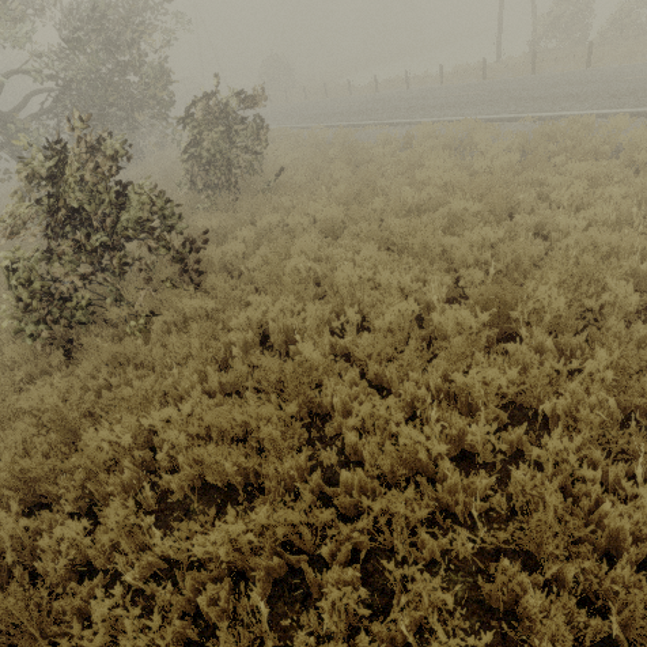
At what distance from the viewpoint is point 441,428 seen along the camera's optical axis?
4073mm

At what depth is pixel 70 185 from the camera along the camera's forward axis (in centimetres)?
617

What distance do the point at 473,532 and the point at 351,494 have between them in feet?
3.53

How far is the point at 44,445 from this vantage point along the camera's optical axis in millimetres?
4842

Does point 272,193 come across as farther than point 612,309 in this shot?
Yes

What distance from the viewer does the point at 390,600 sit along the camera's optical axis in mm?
3207

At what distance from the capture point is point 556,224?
24.1ft

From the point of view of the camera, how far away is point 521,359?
4748mm

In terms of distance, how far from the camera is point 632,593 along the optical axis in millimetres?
2629

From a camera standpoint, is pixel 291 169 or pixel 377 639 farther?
pixel 291 169

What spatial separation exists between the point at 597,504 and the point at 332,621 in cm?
229

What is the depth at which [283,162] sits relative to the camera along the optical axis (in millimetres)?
14680

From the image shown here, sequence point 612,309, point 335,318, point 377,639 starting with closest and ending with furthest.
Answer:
point 377,639, point 612,309, point 335,318

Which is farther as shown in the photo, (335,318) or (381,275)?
(381,275)

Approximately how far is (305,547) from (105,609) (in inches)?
62.4

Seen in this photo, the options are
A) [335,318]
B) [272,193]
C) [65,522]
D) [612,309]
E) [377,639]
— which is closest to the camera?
[377,639]

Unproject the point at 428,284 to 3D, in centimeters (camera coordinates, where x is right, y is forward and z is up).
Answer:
(160, 678, 57)

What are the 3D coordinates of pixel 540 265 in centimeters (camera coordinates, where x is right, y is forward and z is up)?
(324, 671, 84)

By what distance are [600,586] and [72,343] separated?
765cm

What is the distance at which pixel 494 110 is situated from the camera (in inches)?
614

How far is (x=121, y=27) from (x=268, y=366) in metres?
18.9
